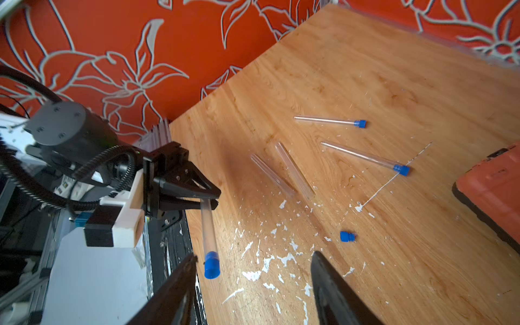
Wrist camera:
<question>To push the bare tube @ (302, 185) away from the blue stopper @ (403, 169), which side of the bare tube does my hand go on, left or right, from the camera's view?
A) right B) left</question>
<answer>A</answer>
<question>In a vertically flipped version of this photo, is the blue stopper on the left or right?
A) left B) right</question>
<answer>B</answer>
